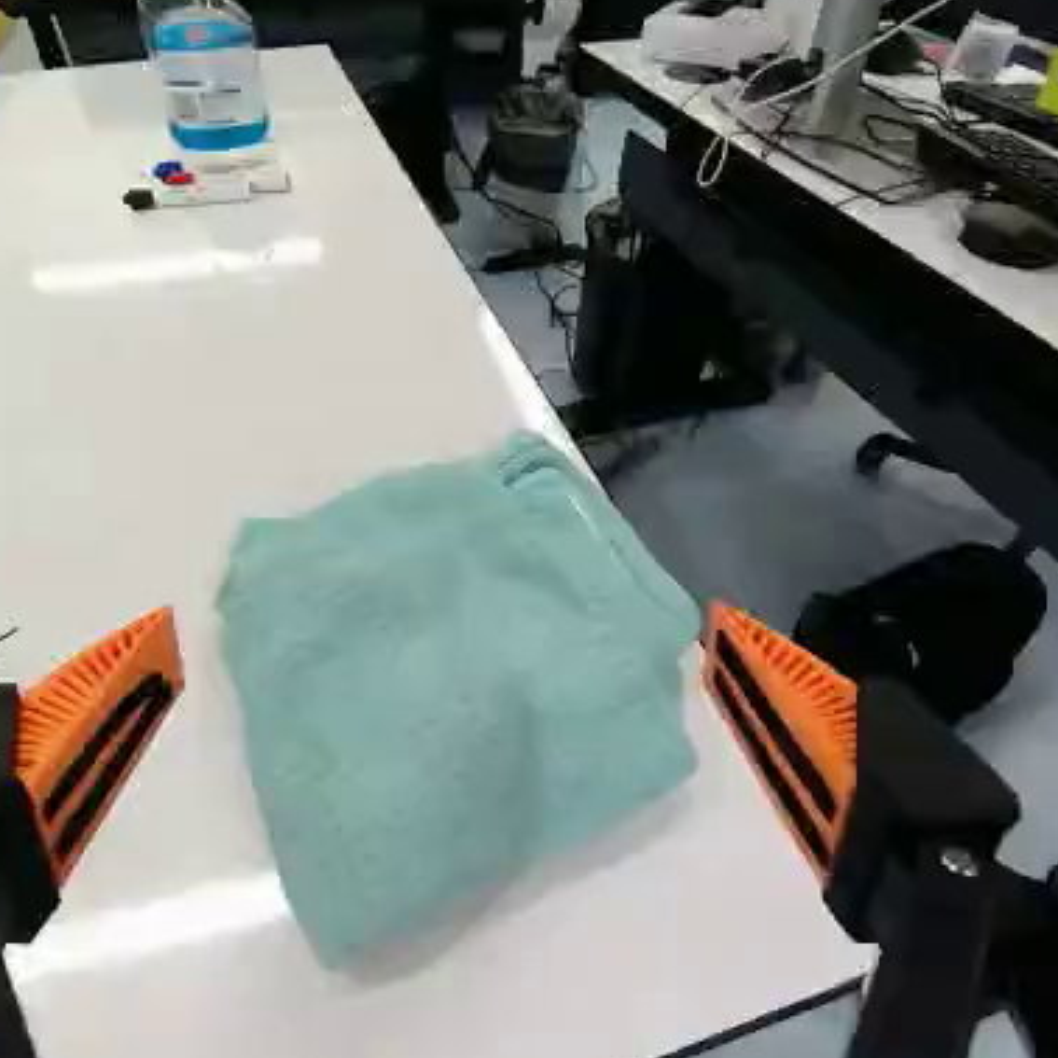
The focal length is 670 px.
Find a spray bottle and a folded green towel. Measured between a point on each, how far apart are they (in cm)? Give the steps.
Spray bottle: pixel (205, 18), depth ≈ 66.5 cm
Folded green towel: pixel (452, 689), depth ≈ 25.3 cm
Gap in the image plane ≈ 59.1 cm
Depth gap = 66.5 - 25.3 = 41.2 cm
Distance = √(gap in the image plane² + depth gap²) = √(59.1² + 41.2²) = 72.0 cm
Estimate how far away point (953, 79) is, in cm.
87.0
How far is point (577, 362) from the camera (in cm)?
165.8
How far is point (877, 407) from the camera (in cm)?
69.7
